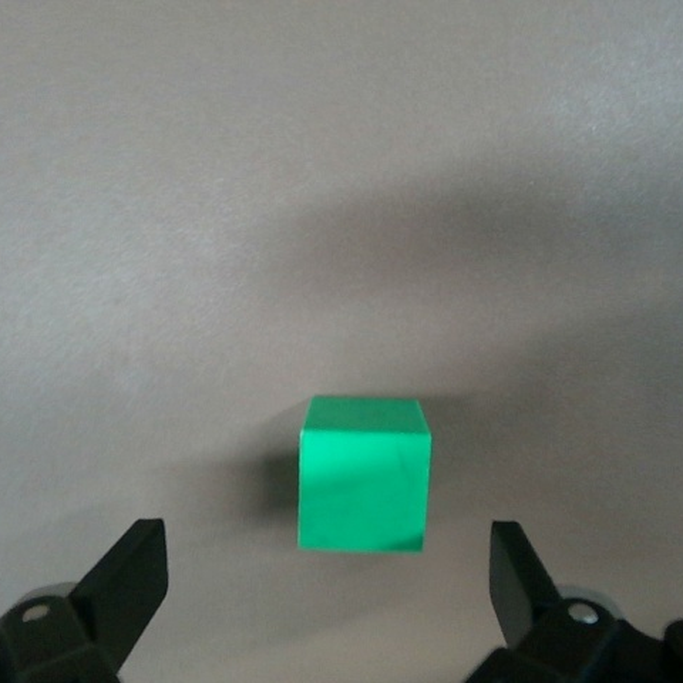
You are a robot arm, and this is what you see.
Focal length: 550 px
fingertips to the green cube - 11 mm right, 39 mm up, 20 mm back
